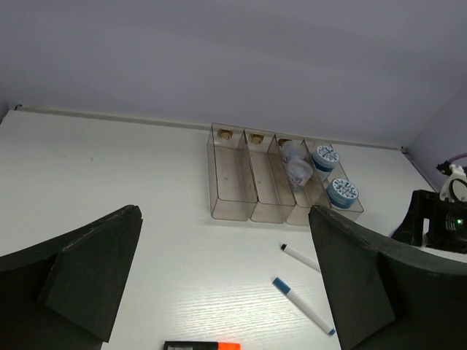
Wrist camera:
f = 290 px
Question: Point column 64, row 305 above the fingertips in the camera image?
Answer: no

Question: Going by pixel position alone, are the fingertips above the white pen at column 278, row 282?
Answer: yes

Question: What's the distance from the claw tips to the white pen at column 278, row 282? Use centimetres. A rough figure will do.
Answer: roughly 39 cm

